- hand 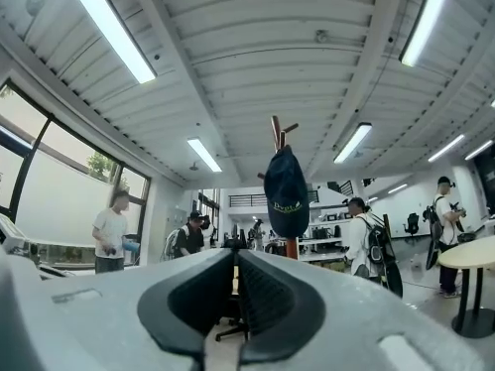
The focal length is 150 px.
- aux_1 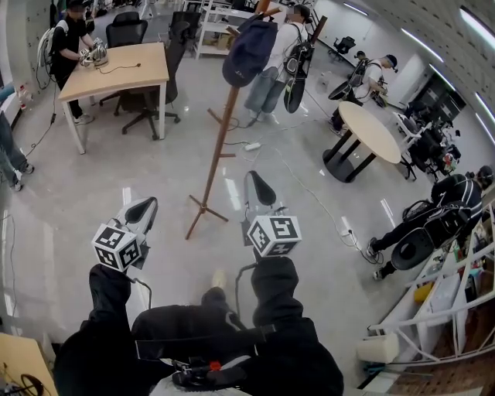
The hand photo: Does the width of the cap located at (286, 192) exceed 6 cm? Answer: yes
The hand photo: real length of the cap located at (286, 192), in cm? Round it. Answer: 27 cm
